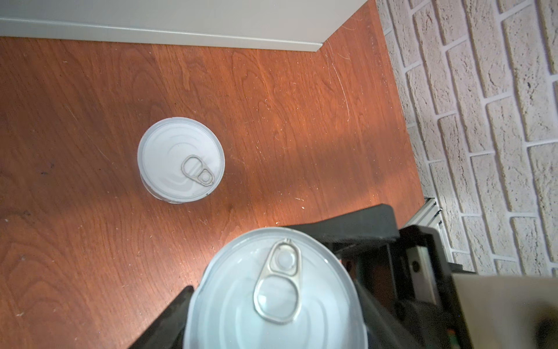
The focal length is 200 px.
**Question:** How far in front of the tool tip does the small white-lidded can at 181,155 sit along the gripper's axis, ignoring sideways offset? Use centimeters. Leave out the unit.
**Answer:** 11.5

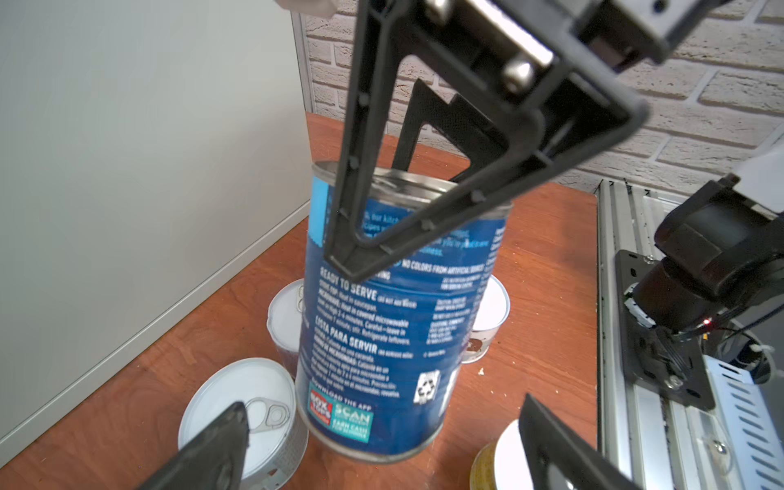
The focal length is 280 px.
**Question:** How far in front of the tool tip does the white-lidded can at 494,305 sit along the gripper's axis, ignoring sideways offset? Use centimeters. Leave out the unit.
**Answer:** 15.2

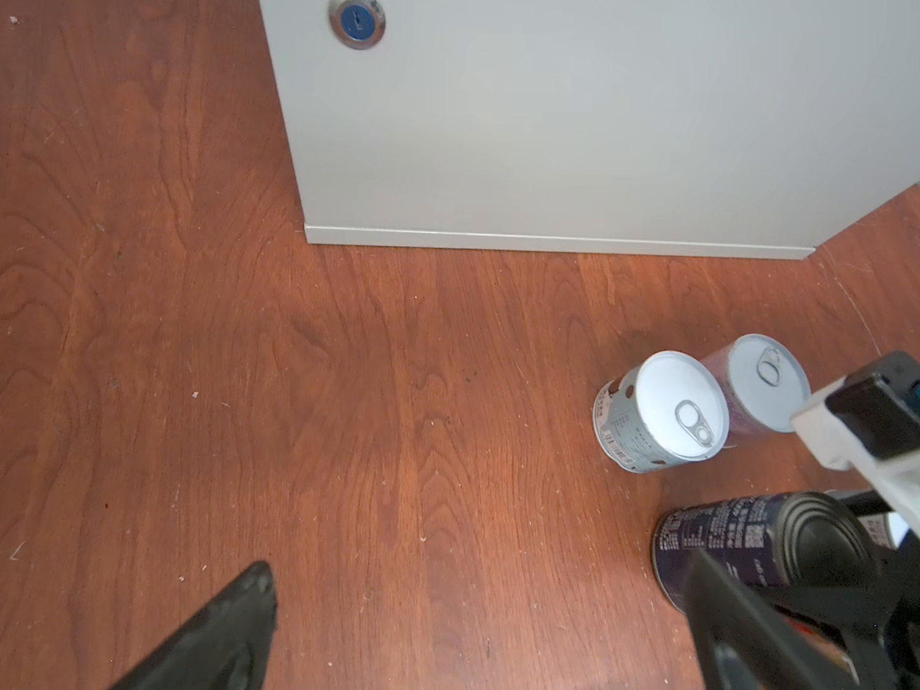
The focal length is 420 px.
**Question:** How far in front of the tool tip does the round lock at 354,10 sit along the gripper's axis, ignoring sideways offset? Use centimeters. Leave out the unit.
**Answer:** 17.7

